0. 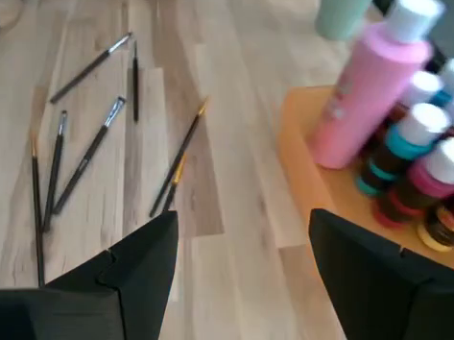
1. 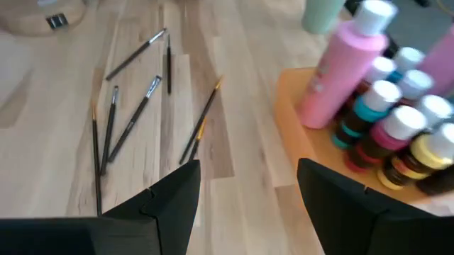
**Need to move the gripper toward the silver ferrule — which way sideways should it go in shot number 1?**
left

